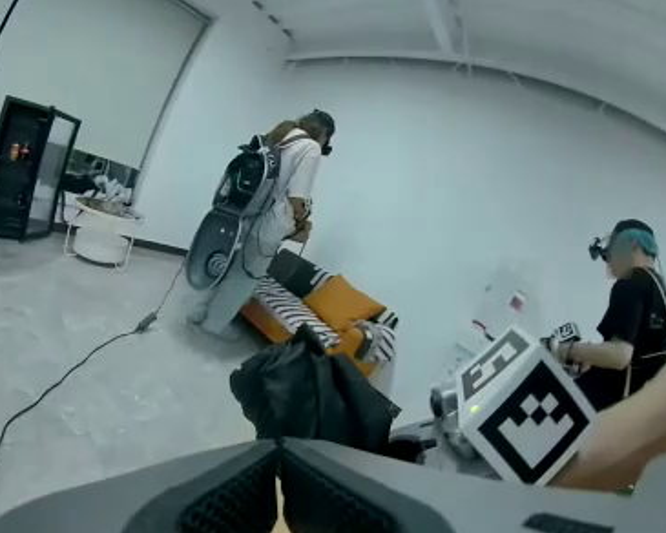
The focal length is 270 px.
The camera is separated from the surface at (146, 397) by 0.89 m.
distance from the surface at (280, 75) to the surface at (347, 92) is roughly 1.05 m
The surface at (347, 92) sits 2.59 m from the camera.
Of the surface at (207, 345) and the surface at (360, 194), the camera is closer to the surface at (207, 345).
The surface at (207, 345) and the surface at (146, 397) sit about 0.63 m from each other.
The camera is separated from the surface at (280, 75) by 3.03 m.
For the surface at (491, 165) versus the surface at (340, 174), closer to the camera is the surface at (491, 165).
